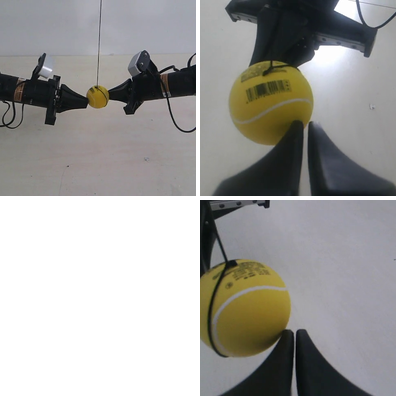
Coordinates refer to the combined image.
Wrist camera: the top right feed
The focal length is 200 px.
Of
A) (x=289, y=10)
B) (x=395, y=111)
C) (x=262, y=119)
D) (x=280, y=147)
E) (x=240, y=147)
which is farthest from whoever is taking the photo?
(x=395, y=111)

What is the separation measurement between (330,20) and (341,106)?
14.9 cm

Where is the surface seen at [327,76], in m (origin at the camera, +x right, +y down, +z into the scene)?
(0.049, -0.037, 0.335)

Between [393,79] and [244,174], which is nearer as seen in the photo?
[244,174]

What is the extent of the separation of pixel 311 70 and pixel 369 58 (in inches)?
5.40

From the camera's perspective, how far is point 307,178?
0.206m

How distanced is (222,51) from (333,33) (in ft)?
0.809

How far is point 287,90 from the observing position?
0.119 meters

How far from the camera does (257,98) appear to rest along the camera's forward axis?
0.384 ft

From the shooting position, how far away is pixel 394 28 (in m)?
0.523

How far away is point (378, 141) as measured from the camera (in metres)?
0.248

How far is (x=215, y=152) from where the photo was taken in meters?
0.215

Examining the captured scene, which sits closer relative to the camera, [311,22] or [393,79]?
[311,22]

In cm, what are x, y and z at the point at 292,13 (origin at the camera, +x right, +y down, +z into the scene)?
(-0.4, -6.9, 16.2)

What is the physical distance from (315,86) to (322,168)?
0.249m

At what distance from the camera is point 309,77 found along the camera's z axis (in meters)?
0.327

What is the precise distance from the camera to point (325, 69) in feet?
1.144
